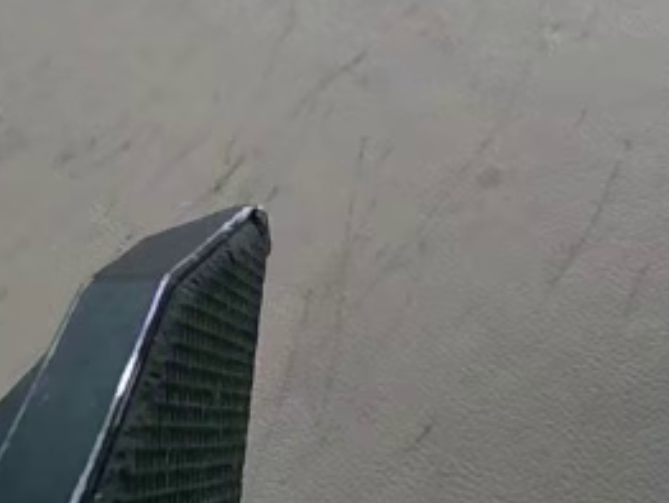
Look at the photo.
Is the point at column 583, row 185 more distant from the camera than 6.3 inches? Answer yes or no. No.
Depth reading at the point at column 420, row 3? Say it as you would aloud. Six inches.
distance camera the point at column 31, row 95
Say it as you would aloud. Six inches.
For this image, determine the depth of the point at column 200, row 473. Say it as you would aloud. Three inches.
